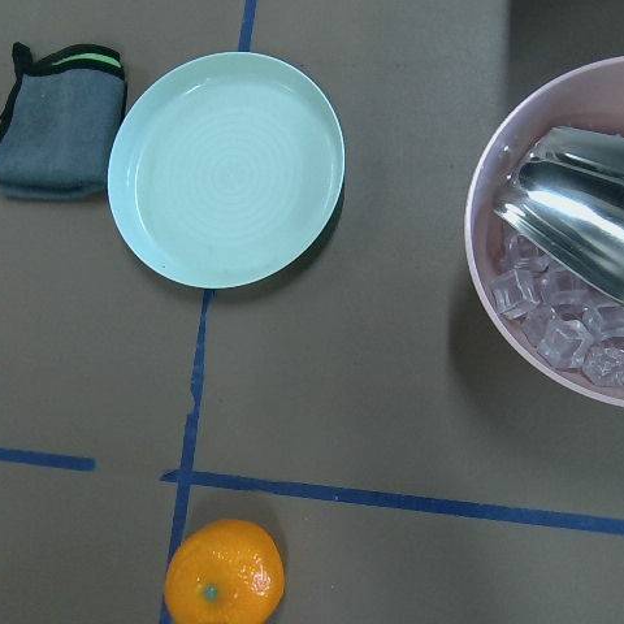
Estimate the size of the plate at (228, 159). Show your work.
Real span ~ 18.8 cm
Edge pixels: (139, 257), (312, 83)
Apparent span = sqrt((312 - 139)**2 + (257 - 83)**2) = 245 px
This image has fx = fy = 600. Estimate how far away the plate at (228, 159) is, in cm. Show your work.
Depth = focal length * real span / apparent span = 600 * 18.8 / 245 = 46.0 cm
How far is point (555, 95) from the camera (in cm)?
35.3
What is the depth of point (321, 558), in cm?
41.7
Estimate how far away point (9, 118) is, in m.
0.495
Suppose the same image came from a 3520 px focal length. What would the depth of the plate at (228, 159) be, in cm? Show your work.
Depth = focal length * real span / apparent span = 3520 * 18.8 / 245 = 270.1 cm
